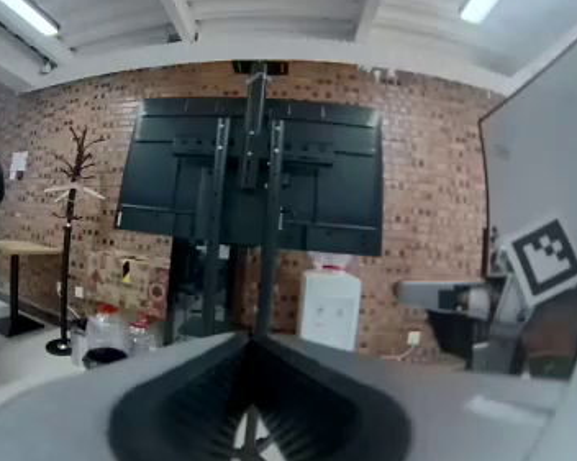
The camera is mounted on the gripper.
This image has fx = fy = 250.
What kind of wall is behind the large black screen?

It is a brick wall with a speckled brown pattern.

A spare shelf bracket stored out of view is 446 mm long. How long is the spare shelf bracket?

446 mm

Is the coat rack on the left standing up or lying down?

The coat rack is standing upright.

What distance separates the spot at pixel (x=199, y=145) from the camera?

0.89 metres

Is the screen stand at pixel (x=263, y=176) further away from the camera than the spot at pixel (x=338, y=82)?

No

Range to the spot at pixel (x=163, y=30)?

1.67 metres

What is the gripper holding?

Nothing

